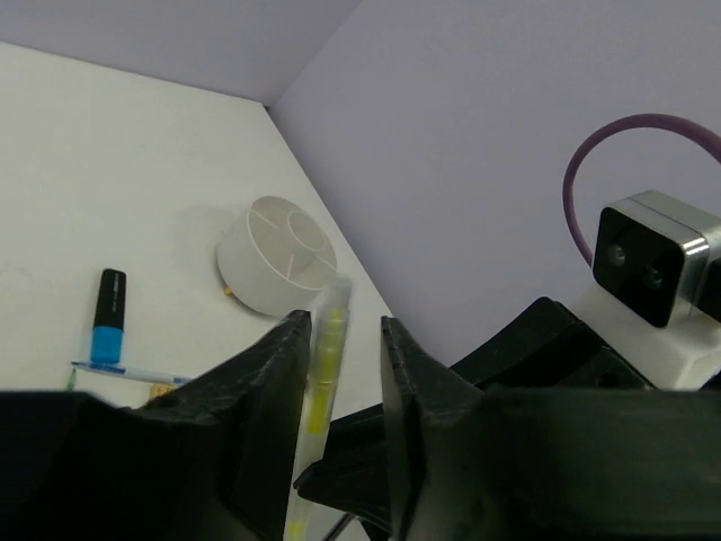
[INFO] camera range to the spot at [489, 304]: 0.794m.
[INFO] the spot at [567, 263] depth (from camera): 0.719m.
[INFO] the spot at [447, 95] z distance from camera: 0.767m.
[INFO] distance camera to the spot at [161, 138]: 0.641m.
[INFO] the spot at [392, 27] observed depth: 0.794m.
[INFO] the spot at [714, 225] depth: 0.154m.
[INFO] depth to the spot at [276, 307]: 0.567m.
